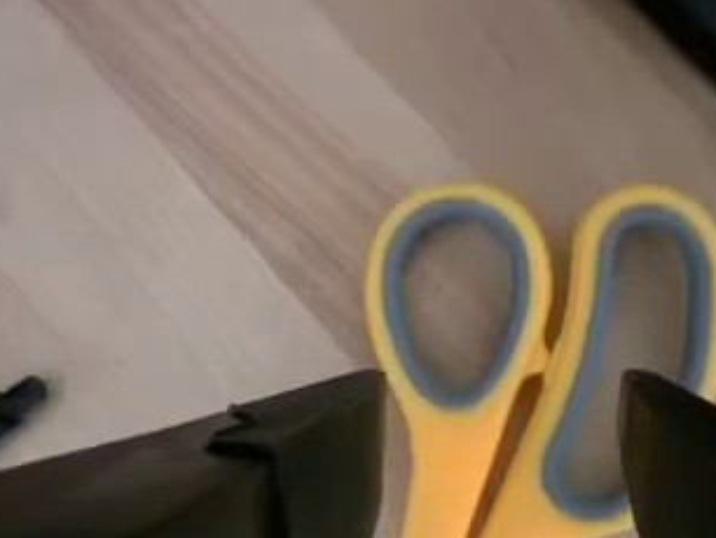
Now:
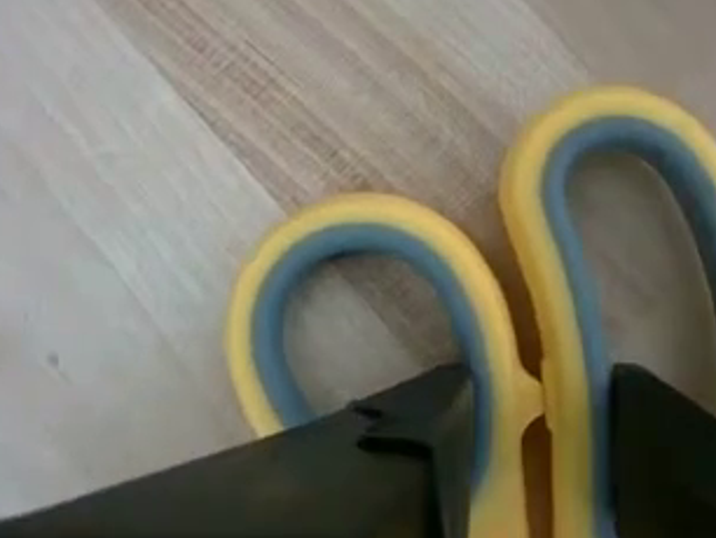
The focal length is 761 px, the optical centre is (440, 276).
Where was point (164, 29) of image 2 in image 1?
[191, 147]
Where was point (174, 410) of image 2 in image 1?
[197, 396]
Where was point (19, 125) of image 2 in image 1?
[101, 211]
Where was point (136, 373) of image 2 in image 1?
[173, 371]
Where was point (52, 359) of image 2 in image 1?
[120, 362]
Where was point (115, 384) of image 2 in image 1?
[160, 379]
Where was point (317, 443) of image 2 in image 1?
on the gripper
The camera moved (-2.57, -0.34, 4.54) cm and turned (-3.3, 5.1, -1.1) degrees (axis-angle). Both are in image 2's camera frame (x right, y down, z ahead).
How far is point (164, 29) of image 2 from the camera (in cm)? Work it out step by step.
In image 1: (191, 147)
Lens distortion: small
Without the rotation = (191, 147) rotated by (3.3, -5.1, 1.1) degrees = (113, 90)
Shift in y = 90 − 29 = 61 px
Pixels from centre = 90 − 276 = -186 px
Depth = (focal length × move down − pixels from centre × move ahead) / shift = (761 × (-0.34) − (-186) × 4.54) / 61 = (-258.74 − (-844.44)) / 61 = 585.7 / 61 = 9.6 cm
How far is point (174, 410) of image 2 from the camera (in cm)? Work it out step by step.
In image 1: (197, 396)
Lens distortion: small
Without the rotation = (197, 396) rotated by (3.3, -5.1, 1.1) degrees = (120, 349)
Shift in y = 349 − 410 = -61 px
Pixels from centre = 349 − 276 = 73 px
Depth = (focal length × move down − pixels from centre × move ahead) / shift = (761 × (-0.34) − 73 × 4.54) / (-61) = (-258.74 − 331.42) / (-61) = -590.16 / (-61) = 9.7 cm
